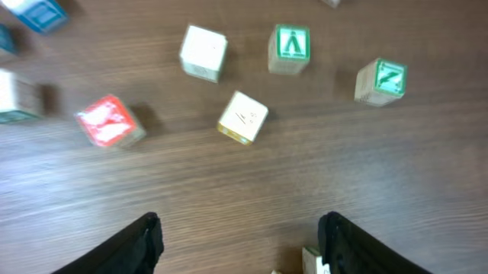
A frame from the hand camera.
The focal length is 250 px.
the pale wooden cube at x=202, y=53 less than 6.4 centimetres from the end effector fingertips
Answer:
no
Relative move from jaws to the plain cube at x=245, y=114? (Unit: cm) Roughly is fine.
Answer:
I'd say 0 centimetres right, 0 centimetres up and 12 centimetres forward.
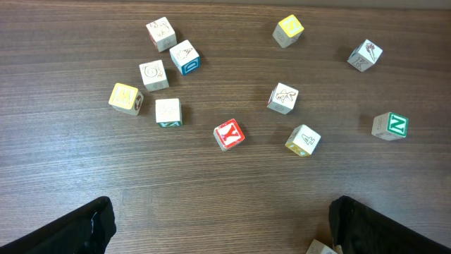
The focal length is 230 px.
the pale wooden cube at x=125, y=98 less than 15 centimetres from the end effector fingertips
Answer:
no
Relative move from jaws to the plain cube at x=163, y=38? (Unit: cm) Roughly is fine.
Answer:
I'd say 9 centimetres left, 4 centimetres up and 26 centimetres forward.
